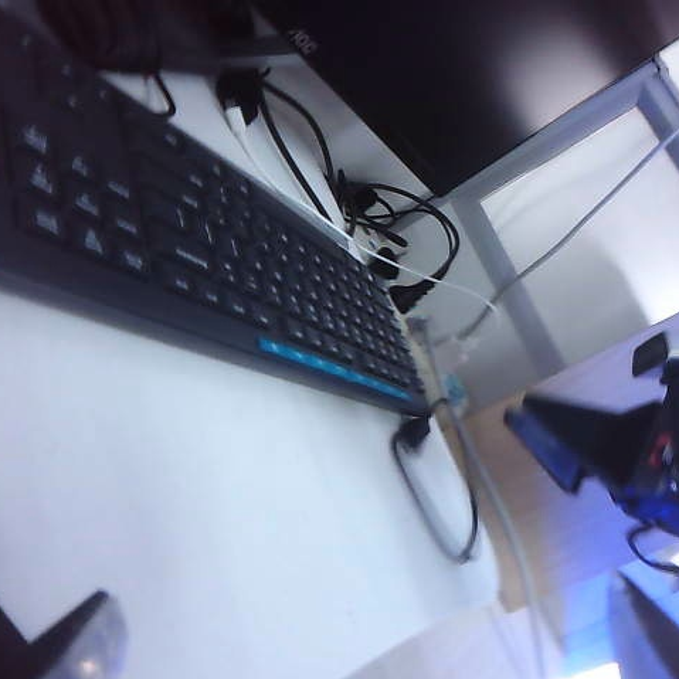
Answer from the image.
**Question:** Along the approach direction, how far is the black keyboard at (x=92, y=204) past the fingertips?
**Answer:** about 18.2 centimeters

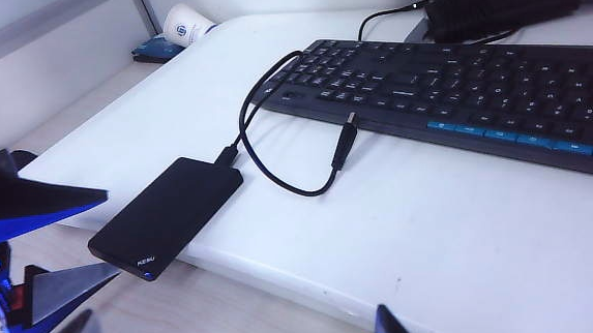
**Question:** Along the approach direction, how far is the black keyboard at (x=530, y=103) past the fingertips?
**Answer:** about 25.7 centimeters

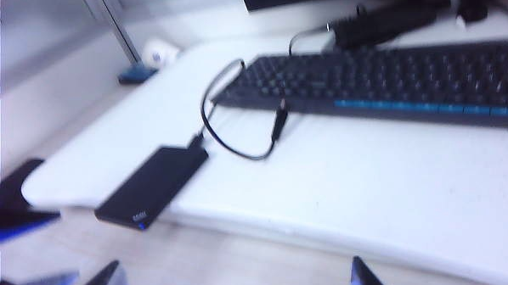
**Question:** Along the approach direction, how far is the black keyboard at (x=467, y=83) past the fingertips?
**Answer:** about 29.1 centimeters

